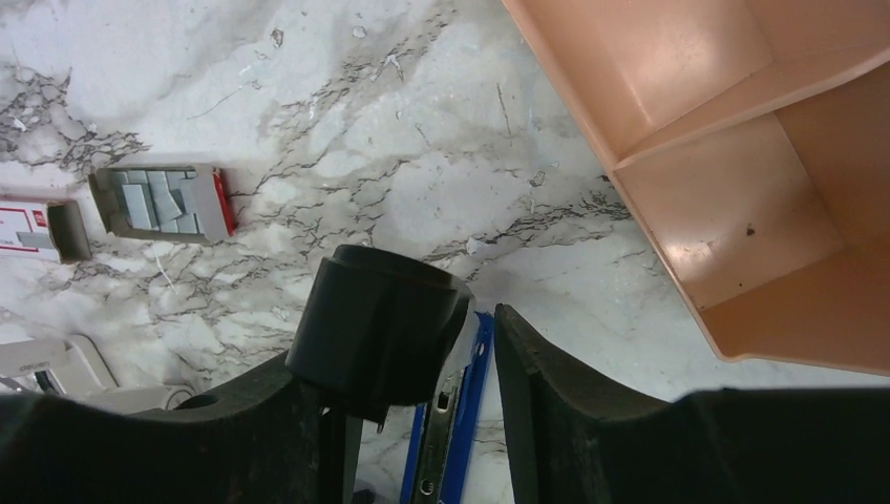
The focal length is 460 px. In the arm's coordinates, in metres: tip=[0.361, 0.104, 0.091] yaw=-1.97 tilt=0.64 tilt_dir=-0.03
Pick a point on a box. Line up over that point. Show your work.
Box: at (41, 225)
Going straight down, the gripper lands at: (479, 252)
Offset right in the image ≈ -0.260 m
Offset up in the image ≈ 0.006 m
Image right, in the arm's axes = (cos(yaw), sin(yaw)) = (cos(-1.97), sin(-1.97)) = (-0.389, -0.921)
Image up, in the arm's axes = (-sin(yaw), cos(yaw)) = (0.921, -0.389)
Move = offset right * image right + offset up * image up = -0.260 * (-0.389, -0.921) + 0.006 * (0.921, -0.389) = (0.107, 0.237) m
Goal = tip + move = (0.361, 0.104) + (0.107, 0.237) = (0.468, 0.341) m
Length of the move = sqrt(0.107^2 + 0.237^2) = 0.260 m
Lined up to begin with (within 0.02 m)? 0.260 >= 0.02, so no
